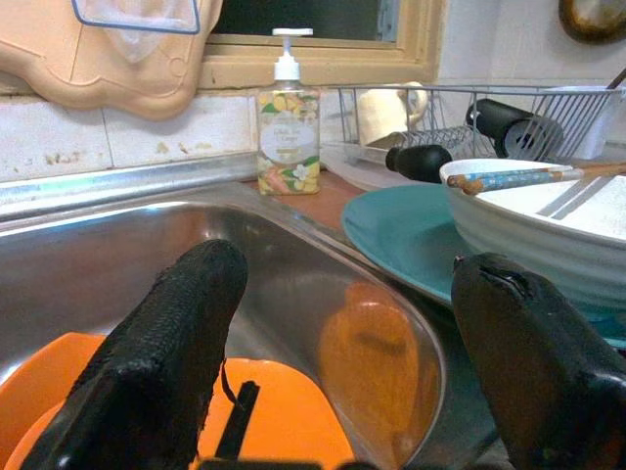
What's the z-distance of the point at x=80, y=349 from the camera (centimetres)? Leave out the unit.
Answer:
32.5
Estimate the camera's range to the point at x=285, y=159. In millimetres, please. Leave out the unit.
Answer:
455
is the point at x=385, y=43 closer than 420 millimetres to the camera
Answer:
no
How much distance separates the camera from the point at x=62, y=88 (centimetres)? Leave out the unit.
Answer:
41.0
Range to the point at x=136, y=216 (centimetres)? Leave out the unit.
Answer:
41.1
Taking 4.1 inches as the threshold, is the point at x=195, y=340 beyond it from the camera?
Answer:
no
